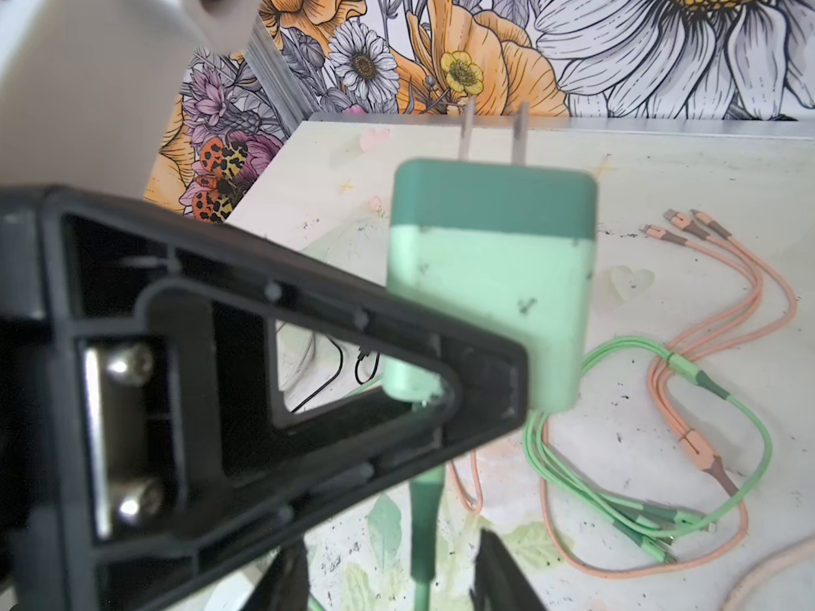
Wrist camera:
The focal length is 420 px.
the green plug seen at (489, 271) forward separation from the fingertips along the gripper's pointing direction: 0.012 m
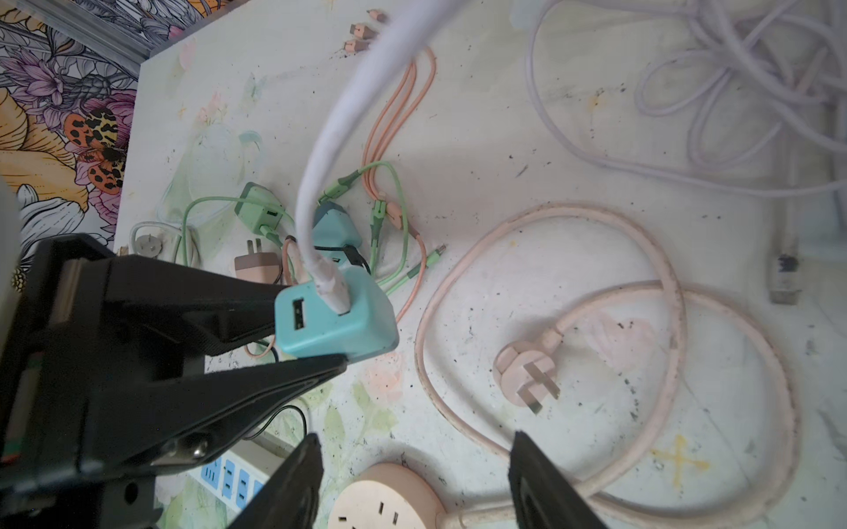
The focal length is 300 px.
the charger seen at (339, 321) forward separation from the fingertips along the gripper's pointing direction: 0.030 m
